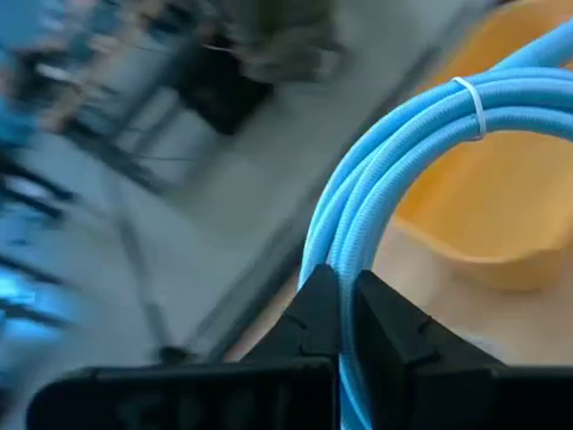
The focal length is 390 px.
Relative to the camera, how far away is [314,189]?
188.0cm

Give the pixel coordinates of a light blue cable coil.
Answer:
(431, 108)

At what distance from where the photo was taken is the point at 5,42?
289.1cm

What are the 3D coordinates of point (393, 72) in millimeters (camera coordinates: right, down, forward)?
(562, -749, 1996)

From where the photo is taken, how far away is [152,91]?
8.136ft

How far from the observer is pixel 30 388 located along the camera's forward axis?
8.473 feet

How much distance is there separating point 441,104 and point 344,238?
44mm

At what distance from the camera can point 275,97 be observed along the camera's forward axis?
266.2cm

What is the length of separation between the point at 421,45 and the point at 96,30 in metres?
2.098

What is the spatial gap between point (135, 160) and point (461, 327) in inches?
119.70

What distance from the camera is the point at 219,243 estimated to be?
2138 millimetres

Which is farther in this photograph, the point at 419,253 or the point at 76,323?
the point at 76,323

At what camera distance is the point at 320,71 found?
8.131 ft

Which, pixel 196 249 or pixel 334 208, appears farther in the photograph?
pixel 196 249

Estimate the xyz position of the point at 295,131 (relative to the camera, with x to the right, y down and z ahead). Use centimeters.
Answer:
(5.6, -48.3, 226.6)

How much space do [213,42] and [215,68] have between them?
15.2 centimetres

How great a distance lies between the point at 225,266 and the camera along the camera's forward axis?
1.989 meters

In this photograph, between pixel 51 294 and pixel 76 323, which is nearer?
pixel 76 323
